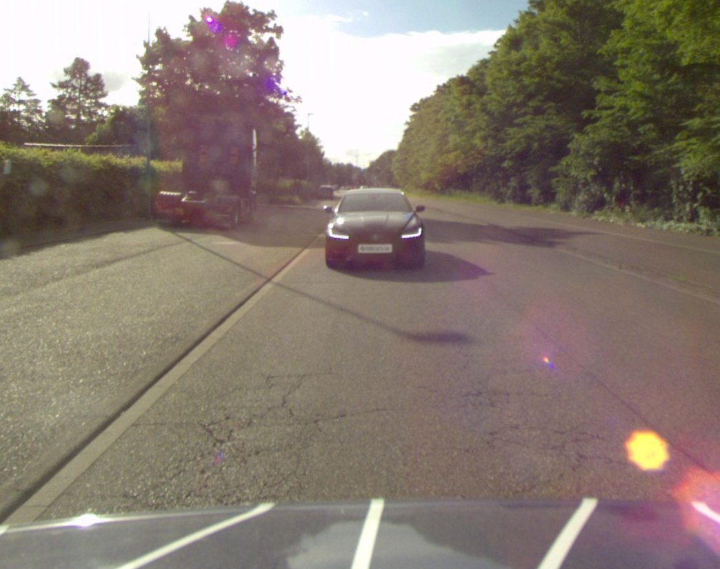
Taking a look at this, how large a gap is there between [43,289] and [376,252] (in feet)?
19.0

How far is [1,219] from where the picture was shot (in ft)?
48.7

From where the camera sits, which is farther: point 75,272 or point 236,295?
point 75,272

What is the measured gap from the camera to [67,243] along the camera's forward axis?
15114 mm

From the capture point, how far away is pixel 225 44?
42.5 m

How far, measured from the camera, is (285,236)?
20.2 metres

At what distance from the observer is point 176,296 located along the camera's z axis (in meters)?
9.34

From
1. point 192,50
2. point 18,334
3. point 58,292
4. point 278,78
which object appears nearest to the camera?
point 18,334

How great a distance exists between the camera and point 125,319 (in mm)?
7826

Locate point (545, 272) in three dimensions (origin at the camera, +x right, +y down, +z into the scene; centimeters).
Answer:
(357, -26, 1197)

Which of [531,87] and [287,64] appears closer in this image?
[531,87]

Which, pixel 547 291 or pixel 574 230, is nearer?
pixel 547 291

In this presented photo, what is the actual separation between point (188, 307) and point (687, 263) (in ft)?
32.1

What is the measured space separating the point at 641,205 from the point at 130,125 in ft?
118

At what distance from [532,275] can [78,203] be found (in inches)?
558

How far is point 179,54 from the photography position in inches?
1624

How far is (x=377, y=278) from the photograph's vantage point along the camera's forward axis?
35.8ft

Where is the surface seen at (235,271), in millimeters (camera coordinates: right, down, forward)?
(-2316, -309, 12001)

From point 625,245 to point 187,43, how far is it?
34.2m

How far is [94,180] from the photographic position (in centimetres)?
1997

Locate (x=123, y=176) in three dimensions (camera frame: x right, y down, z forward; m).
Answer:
(-8.26, -3.83, 21.91)

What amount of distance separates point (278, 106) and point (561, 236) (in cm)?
2935

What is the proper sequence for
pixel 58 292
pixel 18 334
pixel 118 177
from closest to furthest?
pixel 18 334
pixel 58 292
pixel 118 177
